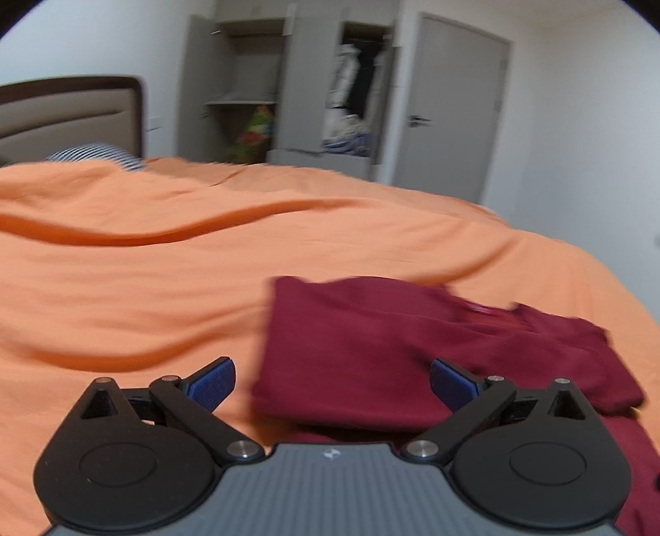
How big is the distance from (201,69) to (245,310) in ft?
9.477

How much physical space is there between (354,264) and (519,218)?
106.67 inches

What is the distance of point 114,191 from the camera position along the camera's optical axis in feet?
1.647

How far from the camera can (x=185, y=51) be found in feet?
5.853

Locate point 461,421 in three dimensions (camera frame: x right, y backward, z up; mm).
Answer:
(35, -74, -37)

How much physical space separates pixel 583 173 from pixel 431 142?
1.347 m

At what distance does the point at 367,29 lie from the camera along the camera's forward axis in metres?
1.995

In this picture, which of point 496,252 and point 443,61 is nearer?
point 496,252

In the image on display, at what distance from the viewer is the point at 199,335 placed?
9.72 inches

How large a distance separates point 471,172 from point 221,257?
8.986 feet

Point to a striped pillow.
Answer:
(99, 155)

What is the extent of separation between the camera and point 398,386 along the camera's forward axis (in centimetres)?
21.0

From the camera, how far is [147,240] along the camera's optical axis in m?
0.369

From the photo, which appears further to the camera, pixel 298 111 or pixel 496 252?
pixel 298 111

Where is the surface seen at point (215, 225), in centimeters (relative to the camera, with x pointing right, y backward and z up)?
(-18.3, -45.2, 9.6)

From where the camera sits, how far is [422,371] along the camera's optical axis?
220mm

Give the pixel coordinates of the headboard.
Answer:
(70, 107)

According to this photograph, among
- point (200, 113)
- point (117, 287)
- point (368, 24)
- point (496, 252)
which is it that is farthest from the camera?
point (200, 113)

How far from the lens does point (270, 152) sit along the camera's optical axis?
227.7cm
